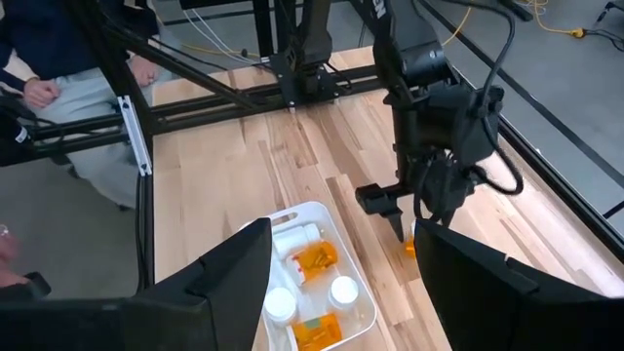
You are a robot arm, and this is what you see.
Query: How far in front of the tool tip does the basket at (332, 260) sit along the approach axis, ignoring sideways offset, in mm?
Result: approximately 323mm
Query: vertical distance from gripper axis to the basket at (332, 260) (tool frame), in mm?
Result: down 243mm
